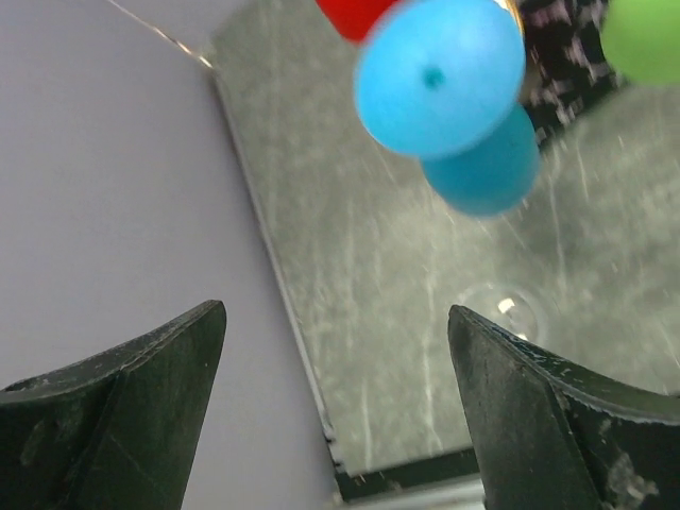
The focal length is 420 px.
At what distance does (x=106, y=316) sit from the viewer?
14.68 inches

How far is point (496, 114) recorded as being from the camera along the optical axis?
6.68 inches

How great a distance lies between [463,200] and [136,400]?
248 mm

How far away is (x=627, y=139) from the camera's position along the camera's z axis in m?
0.390

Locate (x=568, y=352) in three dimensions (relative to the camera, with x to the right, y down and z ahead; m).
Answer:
(0.222, 0.091, 0.398)

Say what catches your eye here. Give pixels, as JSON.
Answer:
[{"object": "blue glass", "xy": [438, 73]}]

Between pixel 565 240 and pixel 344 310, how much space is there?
25.8cm

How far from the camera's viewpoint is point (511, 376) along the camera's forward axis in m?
0.093

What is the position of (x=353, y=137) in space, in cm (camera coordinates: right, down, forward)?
(1.9, -15.5, 53.6)

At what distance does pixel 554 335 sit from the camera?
406mm

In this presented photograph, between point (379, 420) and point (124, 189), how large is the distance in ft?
1.275

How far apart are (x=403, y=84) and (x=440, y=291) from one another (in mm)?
310

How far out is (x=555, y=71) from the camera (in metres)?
0.408

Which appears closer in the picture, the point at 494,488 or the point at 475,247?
the point at 494,488

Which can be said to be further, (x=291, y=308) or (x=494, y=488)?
(x=291, y=308)

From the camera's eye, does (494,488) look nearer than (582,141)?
Yes

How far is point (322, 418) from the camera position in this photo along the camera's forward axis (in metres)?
0.539

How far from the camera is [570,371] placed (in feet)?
0.283
